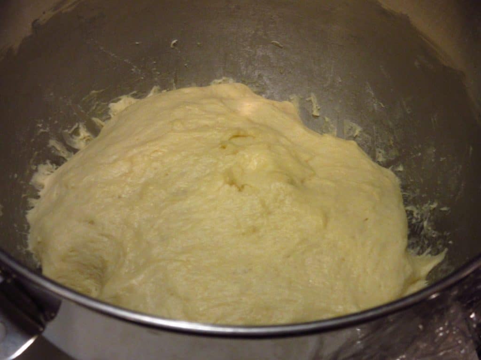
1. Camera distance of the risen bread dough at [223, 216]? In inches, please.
The risen bread dough at [223, 216] has a depth from the camera of 12.4 in.
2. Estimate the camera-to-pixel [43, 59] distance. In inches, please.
Relative to the camera, pixel [43, 59] sits at a depth of 13.4 in.
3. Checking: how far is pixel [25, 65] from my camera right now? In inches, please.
In camera coordinates, pixel [25, 65] has a depth of 13.1 in.
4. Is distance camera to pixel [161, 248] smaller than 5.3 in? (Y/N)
N
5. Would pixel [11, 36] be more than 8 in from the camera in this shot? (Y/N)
Y
